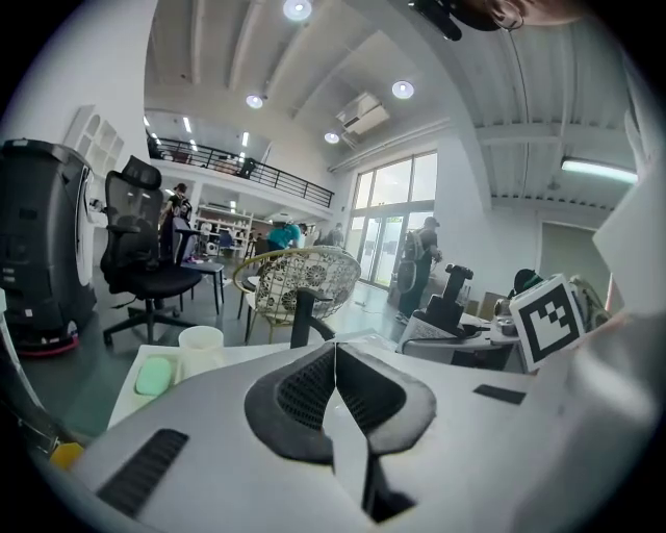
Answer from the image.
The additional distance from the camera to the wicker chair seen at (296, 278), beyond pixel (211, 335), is 24 centimetres.
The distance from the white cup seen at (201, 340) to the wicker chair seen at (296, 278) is 30 centimetres.
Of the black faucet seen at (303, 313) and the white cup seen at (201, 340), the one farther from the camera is the black faucet.
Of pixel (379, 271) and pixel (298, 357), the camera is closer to pixel (298, 357).
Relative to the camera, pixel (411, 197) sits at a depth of 417 centimetres.
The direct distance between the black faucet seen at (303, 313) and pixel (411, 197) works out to 499 centimetres.
